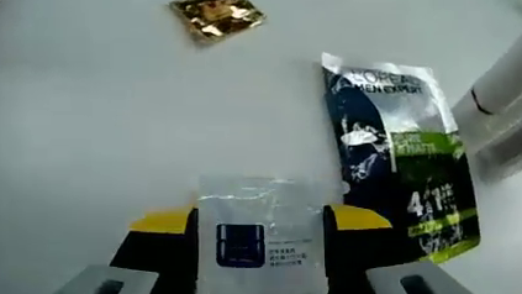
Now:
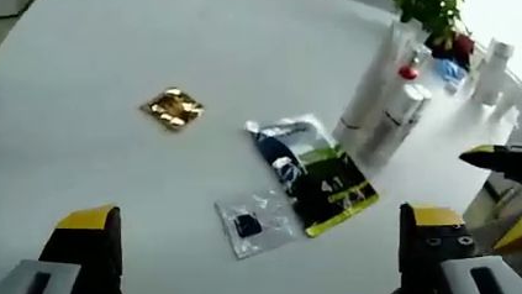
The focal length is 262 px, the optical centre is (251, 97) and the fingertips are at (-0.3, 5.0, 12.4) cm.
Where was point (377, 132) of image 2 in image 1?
[517, 134]
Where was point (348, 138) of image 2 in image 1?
[472, 127]
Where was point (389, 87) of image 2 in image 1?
out of view
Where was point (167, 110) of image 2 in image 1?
[203, 13]
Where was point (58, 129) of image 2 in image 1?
[67, 28]
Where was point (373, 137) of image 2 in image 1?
[508, 139]
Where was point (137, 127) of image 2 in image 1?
[157, 32]
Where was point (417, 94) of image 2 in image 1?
out of view
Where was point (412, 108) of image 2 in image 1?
out of view
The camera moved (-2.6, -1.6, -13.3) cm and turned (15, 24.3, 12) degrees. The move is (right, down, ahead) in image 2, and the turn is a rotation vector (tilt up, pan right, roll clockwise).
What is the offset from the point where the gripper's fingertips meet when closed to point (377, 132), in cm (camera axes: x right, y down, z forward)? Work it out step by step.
Match in image 1: (517, 134)
Lens distortion: too large to triangulate
Depth ≈ 30.4 cm
Right of the camera ≈ 16.0 cm
Down from the camera ≈ 4.5 cm
From the fingertips = (right, down, depth) - fingertips = (16.0, 4.5, 30.4) - (-0.3, 5.0, 12.4) = (16.3, -0.5, 18.0) cm
Between the fingers? no
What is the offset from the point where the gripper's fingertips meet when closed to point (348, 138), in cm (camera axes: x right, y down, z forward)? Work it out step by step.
Match in image 1: (472, 127)
Lens distortion: too large to triangulate
Depth ≈ 34.3 cm
Right of the camera ≈ 13.5 cm
Down from the camera ≈ 5.8 cm
From the fingertips = (right, down, depth) - fingertips = (13.5, 5.8, 34.3) - (-0.3, 5.0, 12.4) = (13.8, 0.8, 21.9) cm
Between the fingers? no
